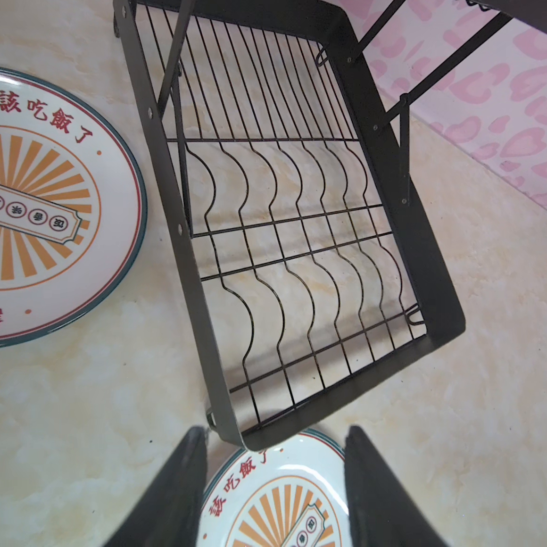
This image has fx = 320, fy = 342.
Input: how much do i slide the jaws over and up or down so they're lined up on the sunburst plate at x=274, y=501
(A) left 0.001 meters, then down 0.206 meters
(B) left 0.001 meters, then up 0.206 meters
Output: (A) left 0.001 meters, then down 0.206 meters
Input: tcp to the sunburst plate at x=274, y=501 along the approach axis, how far
(A) 0.192 meters
(B) 0.046 meters
(C) 0.391 meters
(D) 0.094 meters
Output: (D) 0.094 meters
